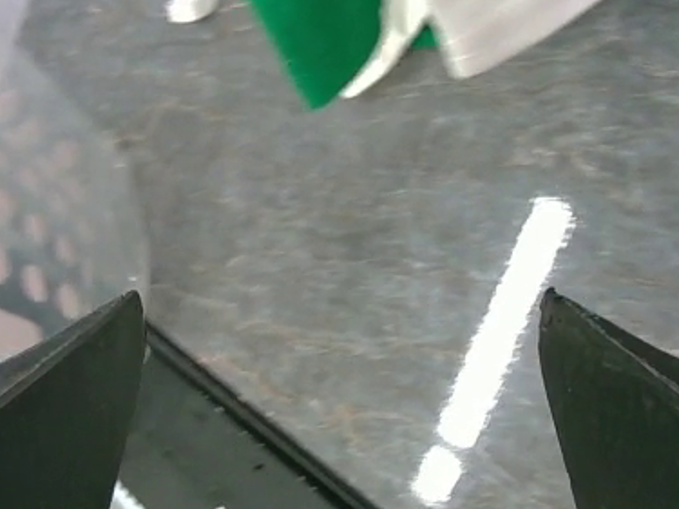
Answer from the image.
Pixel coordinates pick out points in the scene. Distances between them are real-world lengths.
Q: How far is the spot at pixel <464, 125> from the spot at pixel <261, 471>? Tell me briefly.
A: Around 11.4 in, point to point.
Q: The spot at pixel <585, 278> is how far from the camera? Tell me briefly.
A: Roughly 15.8 in from the viewpoint.
Q: Find the depth of the spot at pixel <125, 192>. Tell me briefly.
A: About 25.4 in.
